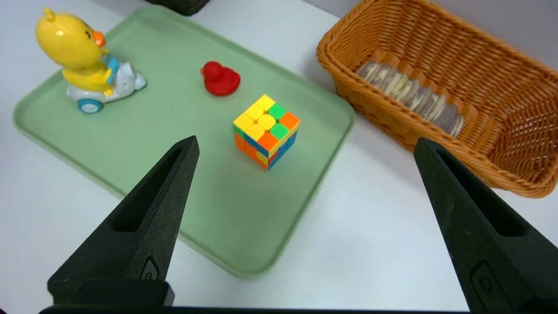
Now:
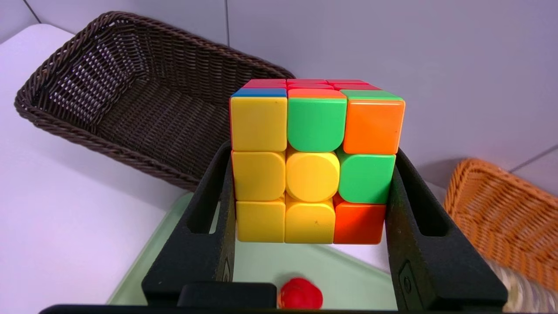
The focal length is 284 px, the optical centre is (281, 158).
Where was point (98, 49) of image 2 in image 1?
out of view
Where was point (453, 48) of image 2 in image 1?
out of view
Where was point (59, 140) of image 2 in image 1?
out of view
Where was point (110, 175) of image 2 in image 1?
out of view
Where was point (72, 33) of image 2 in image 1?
out of view
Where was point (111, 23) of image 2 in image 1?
out of view
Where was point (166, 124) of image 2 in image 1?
out of view
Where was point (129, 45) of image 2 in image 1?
out of view
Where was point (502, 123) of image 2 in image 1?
out of view
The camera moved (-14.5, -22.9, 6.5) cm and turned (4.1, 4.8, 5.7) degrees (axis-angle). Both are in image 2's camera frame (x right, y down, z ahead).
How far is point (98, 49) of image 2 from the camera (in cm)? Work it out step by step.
Same point in image 1: out of view, so can't triangulate
Depth by eye ≈ 38.5 cm
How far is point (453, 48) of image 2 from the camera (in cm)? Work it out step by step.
Same point in image 1: out of view, so can't triangulate
Depth by eye ≈ 27.1 cm
